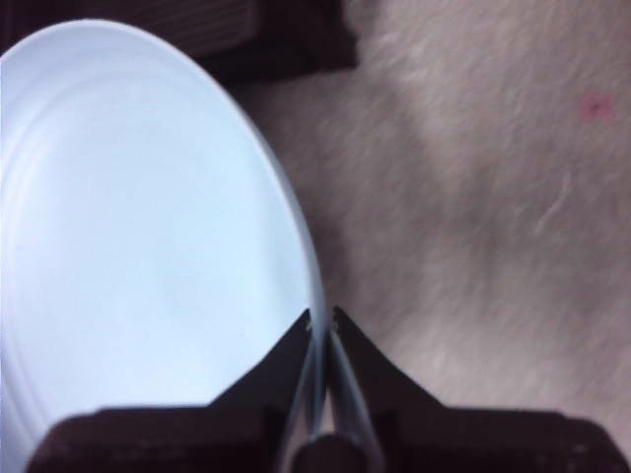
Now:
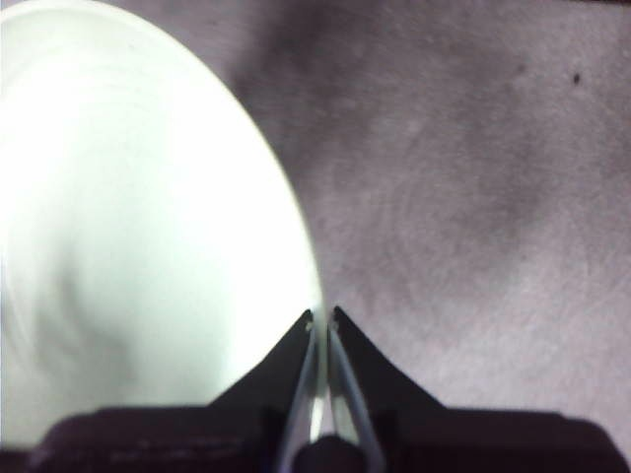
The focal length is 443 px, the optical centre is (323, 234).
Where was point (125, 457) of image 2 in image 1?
on the gripper
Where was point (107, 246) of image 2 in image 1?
out of view
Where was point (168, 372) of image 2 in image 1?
out of view
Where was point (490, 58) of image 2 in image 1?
hidden
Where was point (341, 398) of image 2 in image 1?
on the gripper
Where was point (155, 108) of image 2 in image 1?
out of view
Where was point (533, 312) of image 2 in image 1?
hidden
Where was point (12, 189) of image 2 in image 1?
out of view
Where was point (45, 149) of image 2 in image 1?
out of view
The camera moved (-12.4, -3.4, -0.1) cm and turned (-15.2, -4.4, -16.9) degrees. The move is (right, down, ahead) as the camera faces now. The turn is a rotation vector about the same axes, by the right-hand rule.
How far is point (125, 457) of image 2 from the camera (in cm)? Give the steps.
Match in image 1: it moves with the camera, so can't triangulate
Depth ≈ 5.3 cm
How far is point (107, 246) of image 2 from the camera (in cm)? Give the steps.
Match in image 1: out of view, so can't triangulate
Depth ≈ 18.7 cm
